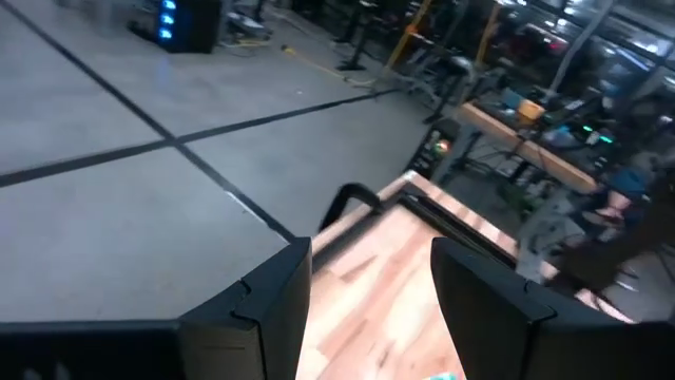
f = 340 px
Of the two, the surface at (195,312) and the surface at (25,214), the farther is the surface at (25,214).
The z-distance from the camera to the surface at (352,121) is 3.28 m.
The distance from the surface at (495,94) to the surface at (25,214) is 2.74 m.
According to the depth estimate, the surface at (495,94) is 2.49 m from the camera.
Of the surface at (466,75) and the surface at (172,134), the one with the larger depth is the surface at (466,75).
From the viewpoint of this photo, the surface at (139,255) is 1.32 m away.
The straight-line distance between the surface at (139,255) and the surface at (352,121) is 2.34 m.
